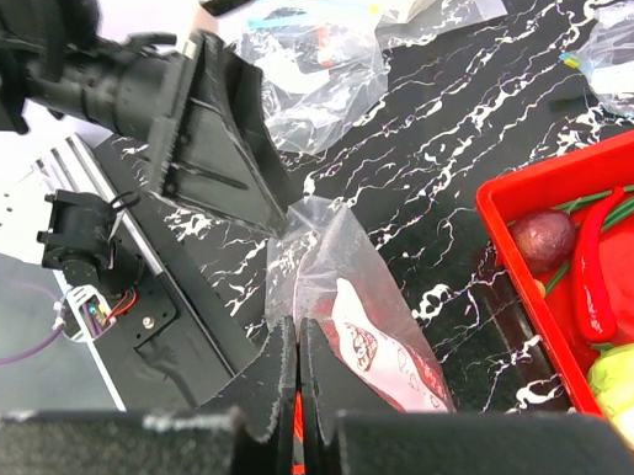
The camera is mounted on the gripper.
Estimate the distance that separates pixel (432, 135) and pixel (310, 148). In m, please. 0.153 m
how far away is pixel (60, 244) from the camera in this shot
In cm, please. 48.2 cm
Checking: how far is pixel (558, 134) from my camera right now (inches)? 22.4 in
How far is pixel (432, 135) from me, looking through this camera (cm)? 61.0 cm
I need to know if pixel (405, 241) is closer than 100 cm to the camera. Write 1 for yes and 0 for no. 1
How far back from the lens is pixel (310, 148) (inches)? 24.6 in
